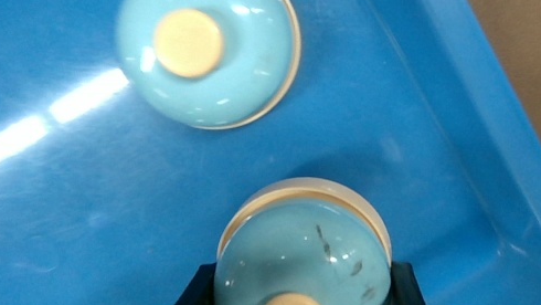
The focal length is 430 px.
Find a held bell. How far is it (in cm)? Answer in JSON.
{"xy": [305, 291], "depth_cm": 12.4}
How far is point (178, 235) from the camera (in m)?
0.18
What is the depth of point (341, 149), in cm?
17.9
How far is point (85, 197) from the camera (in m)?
0.18
